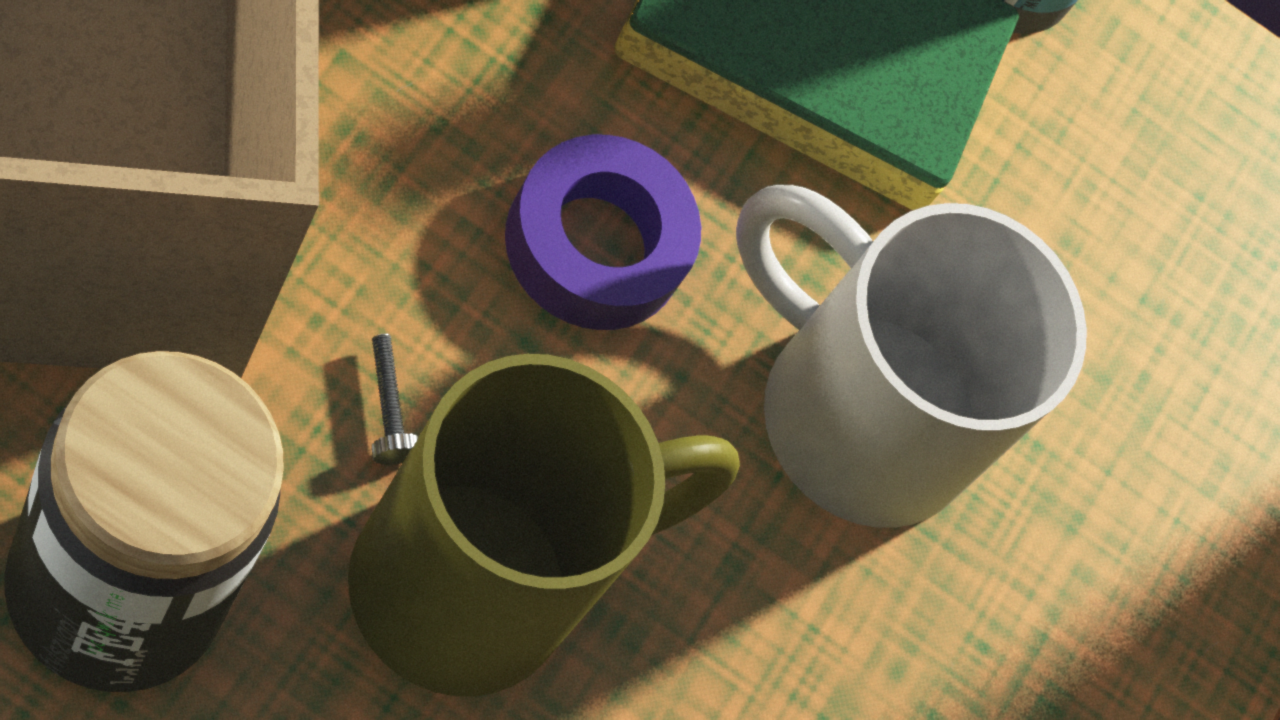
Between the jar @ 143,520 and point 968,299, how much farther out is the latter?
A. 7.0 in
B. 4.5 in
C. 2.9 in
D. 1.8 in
A
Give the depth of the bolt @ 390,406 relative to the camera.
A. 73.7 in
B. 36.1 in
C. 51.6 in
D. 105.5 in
B
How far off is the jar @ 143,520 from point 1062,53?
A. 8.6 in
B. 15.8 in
B
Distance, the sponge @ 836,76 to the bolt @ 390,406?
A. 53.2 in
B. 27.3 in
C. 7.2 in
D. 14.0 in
C
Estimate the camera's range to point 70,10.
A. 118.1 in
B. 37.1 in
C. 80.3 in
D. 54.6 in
B
